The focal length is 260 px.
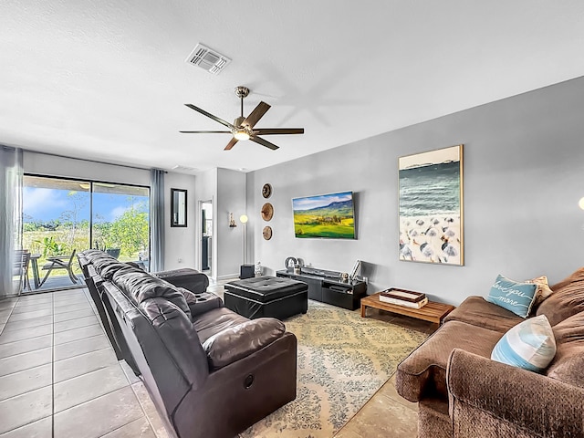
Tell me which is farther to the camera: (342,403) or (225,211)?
(225,211)

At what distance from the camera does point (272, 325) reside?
1.85 meters

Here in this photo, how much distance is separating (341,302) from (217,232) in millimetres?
3577

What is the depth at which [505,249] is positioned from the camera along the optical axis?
3072 millimetres

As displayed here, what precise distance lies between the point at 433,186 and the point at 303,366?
112 inches

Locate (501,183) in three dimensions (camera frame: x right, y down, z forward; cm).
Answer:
(250, -42, 312)

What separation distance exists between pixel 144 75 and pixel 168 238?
5.03 metres

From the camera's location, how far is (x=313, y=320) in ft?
12.1

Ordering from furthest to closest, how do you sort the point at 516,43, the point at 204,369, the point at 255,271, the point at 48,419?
the point at 255,271, the point at 516,43, the point at 48,419, the point at 204,369

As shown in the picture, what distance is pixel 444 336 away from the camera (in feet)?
6.47

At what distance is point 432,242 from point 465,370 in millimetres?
2753

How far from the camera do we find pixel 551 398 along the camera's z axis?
3.05 ft

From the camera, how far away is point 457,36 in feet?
6.88

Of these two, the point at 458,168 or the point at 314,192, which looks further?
the point at 314,192

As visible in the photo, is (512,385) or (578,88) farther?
(578,88)

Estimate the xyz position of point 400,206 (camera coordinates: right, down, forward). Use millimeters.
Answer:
(1637, -186, 3951)

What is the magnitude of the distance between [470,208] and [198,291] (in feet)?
12.7

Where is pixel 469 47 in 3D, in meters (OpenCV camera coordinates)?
(1.51, -1.46, 2.22)

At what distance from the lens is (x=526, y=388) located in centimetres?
99

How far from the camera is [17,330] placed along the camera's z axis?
334cm

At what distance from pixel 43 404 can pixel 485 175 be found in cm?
485

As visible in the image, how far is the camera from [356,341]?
303 centimetres

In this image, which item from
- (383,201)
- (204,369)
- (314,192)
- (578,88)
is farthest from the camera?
(314,192)
